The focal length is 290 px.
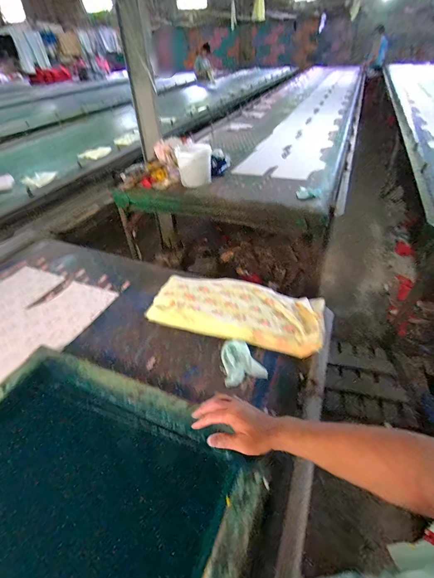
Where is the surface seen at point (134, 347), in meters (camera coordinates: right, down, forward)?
(-0.236, 0.167, 0.837)

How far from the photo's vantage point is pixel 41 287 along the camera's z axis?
3.429 feet

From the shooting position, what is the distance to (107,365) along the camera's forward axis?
2.573ft

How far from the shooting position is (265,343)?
857 mm

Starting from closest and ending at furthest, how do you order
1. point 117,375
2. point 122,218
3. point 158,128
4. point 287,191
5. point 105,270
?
point 117,375 → point 105,270 → point 287,191 → point 122,218 → point 158,128

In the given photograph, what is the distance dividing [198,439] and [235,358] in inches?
9.18

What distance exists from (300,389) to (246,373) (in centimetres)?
14.1

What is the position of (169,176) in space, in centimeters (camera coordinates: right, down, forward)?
(-29.7, -70.4, 183.5)

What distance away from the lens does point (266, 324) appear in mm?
890

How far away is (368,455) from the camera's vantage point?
0.437 meters

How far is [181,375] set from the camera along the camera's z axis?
0.765m

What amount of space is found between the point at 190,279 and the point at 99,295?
12.63 inches

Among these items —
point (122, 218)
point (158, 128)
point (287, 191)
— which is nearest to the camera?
point (287, 191)

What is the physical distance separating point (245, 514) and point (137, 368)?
418mm

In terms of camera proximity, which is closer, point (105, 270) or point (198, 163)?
point (105, 270)

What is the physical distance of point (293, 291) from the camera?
264.1 centimetres

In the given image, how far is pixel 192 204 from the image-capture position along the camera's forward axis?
1.759 meters

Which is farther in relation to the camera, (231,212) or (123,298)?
(231,212)

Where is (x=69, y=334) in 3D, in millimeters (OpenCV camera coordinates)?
(-437, 135, 870)

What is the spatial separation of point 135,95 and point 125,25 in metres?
0.368

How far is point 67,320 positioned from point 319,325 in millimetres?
765

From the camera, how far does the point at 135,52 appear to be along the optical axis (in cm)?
186.2
